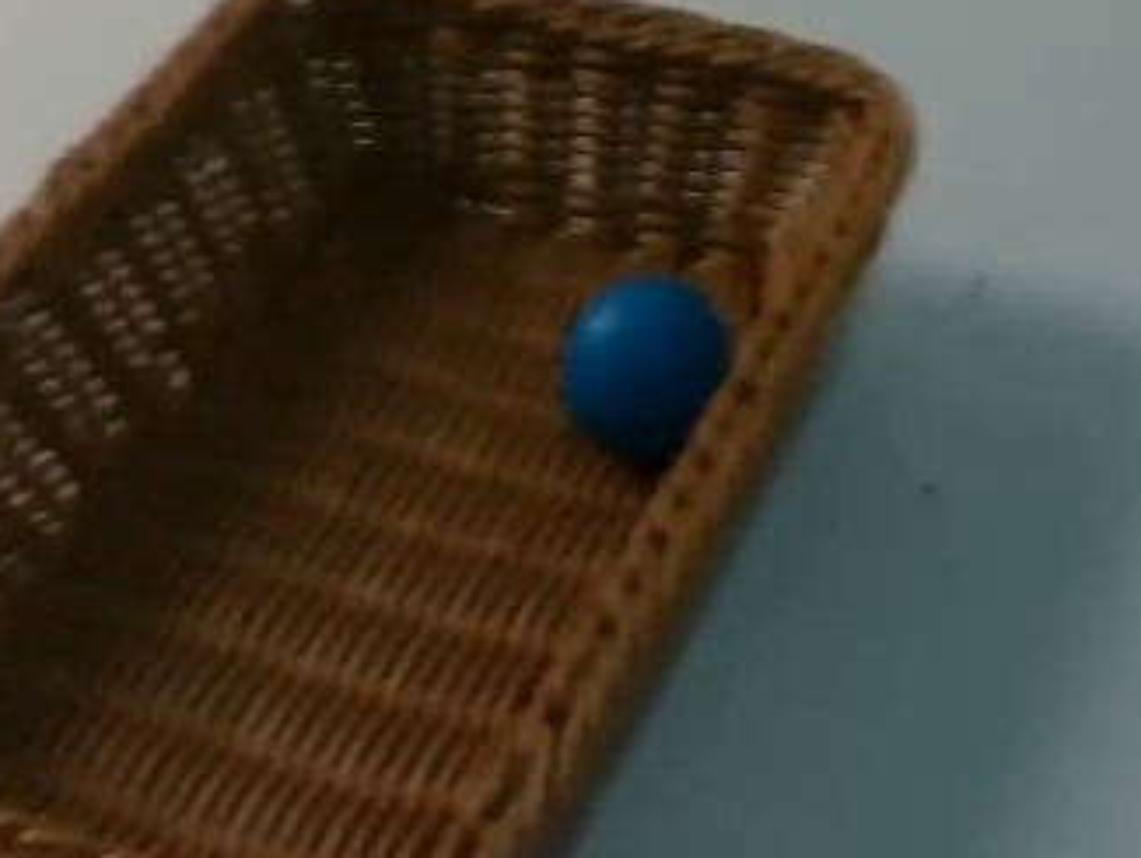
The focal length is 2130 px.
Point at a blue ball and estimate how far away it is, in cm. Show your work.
Location: (645, 344)
Edge pixels: (593, 437), (689, 287)
Size in pixels = √((689 − 593)² + (437 − 287)²) = 178 px
Real size ≈ 4.5 cm
Distance from the camera = focal length × real size ÷ size in pixels = 2130 × 4.5 ÷ 178 = 53.8 cm
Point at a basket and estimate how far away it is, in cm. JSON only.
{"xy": [204, 607], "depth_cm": 51.8}
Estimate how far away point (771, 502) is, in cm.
54.2
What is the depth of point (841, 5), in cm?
68.3
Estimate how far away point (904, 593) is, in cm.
52.1
